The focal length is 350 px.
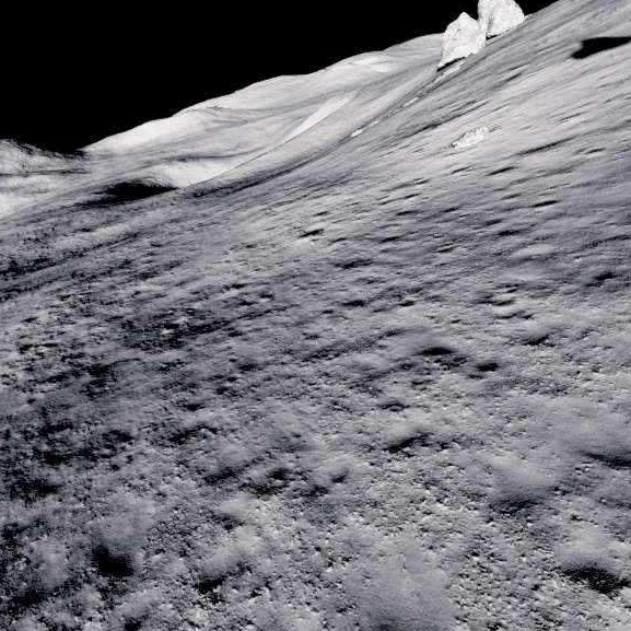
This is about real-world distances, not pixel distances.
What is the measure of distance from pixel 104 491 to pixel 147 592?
328cm

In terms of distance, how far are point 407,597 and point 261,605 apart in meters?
2.26

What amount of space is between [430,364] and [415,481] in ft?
10.1

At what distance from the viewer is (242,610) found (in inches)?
211

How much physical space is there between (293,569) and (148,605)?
2647 mm

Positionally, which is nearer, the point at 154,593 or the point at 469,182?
the point at 154,593

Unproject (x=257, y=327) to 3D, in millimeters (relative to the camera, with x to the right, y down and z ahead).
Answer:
(-2159, 465, 13056)

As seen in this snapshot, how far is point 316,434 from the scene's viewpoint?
7.88 m

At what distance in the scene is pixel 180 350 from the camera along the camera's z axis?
13.4 meters

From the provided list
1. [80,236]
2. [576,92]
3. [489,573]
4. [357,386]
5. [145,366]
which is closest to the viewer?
[489,573]

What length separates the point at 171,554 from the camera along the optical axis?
6.52 meters

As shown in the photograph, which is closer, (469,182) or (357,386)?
(357,386)

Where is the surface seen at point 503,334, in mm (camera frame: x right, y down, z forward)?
(4603, 465, 8515)

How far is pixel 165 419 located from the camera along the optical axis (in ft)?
33.1

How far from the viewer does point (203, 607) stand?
18.3 ft

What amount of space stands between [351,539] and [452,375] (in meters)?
4.15

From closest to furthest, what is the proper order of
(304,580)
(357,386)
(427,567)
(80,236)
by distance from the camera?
(427,567), (304,580), (357,386), (80,236)

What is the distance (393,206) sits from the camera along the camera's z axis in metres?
18.6

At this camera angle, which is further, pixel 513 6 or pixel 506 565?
pixel 513 6

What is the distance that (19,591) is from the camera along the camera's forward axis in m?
6.84

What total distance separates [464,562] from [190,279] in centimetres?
1917

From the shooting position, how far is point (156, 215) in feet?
177

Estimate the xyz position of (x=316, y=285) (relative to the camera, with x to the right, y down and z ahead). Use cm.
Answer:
(5, -118, 1428)
